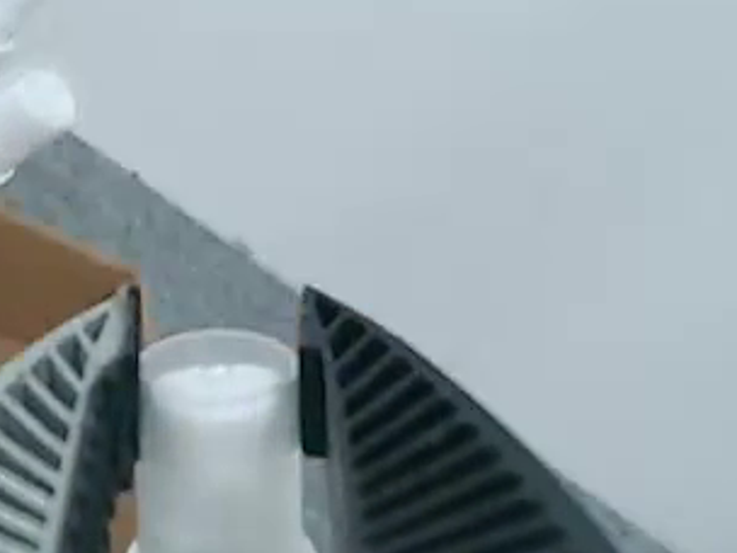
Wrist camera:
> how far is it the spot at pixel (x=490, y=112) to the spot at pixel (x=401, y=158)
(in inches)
Best guess: 2.2 in.
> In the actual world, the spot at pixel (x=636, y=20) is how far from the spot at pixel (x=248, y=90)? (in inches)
Somewhere around 8.1 in.
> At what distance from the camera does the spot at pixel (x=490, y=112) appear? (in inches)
The depth is 23.6 in.
